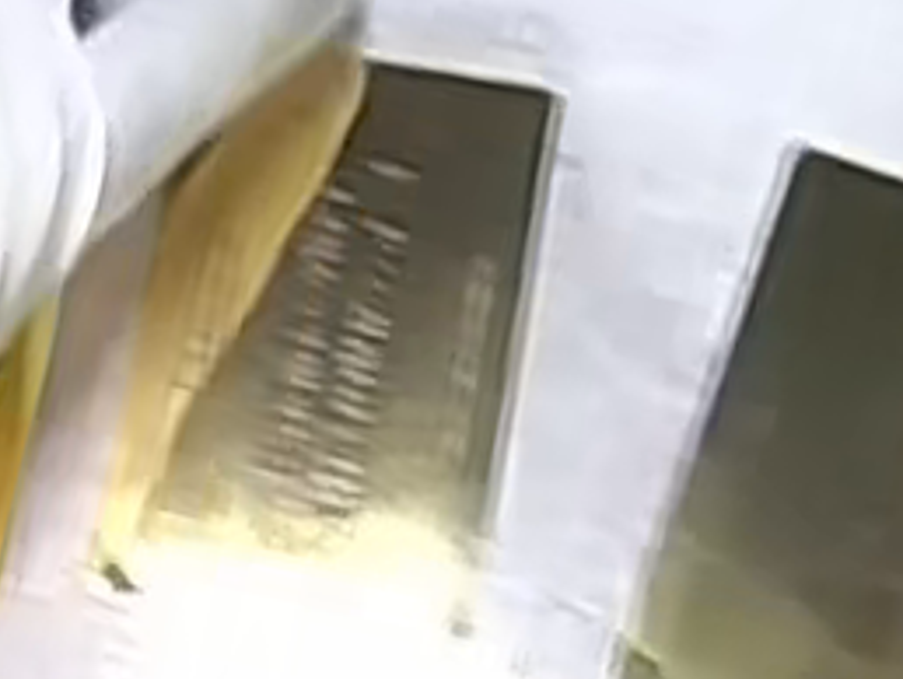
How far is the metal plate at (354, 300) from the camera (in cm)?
33.5
